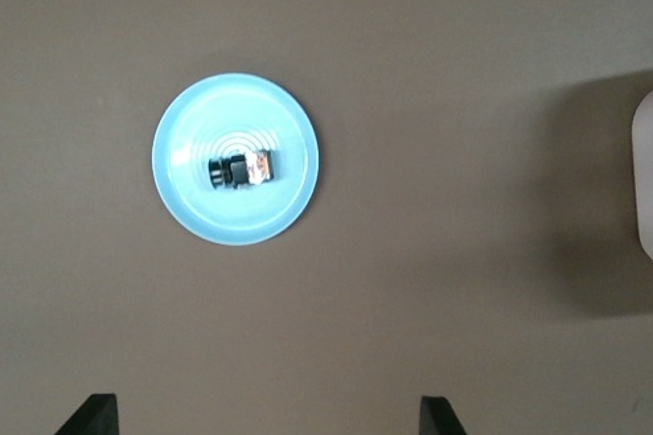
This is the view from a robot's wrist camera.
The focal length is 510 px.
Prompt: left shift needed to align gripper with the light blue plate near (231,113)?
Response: yep

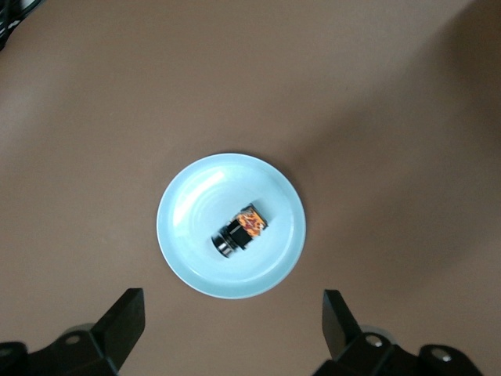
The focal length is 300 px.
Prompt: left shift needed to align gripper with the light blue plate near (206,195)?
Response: yep

